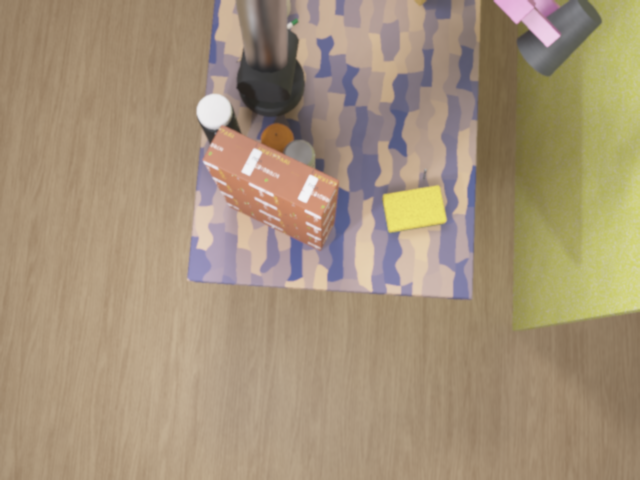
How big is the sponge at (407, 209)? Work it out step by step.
Real size ≈ 10.6 cm
Edges: (385, 213), (443, 204)
Size in pixels = √((443 - 385)² + (213 - 204)²) = 59 px
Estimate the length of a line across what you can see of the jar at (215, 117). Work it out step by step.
Real size ≈ 5.9 cm
Edges: (199, 123), (233, 111)
Size in pixels = √((233 - 199)² + (123 - 111)²) = 36 px
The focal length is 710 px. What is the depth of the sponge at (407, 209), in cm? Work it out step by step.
Distance = focal length × real size / size in pixels = 710 × 10.6 / 59 = 127.6 cm
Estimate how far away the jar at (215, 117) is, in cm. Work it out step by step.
Distance = focal length × real size / size in pixels = 710 × 5.9 / 36 = 116.4 cm
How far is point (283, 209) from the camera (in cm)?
106.4
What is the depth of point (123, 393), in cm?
188.3
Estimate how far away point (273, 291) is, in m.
1.93
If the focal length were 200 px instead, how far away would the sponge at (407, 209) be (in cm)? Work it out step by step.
Distance = focal length × real size / size in pixels = 200 × 10.6 / 59 = 35.9 cm
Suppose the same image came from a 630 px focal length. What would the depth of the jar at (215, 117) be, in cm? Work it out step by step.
Distance = focal length × real size / size in pixels = 630 × 5.9 / 36 = 103.2 cm
